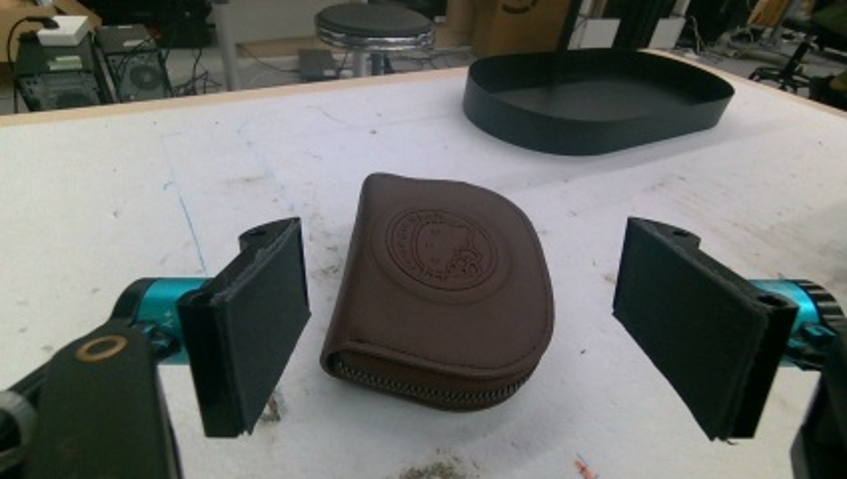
the brown zipped pouch width: 82 mm
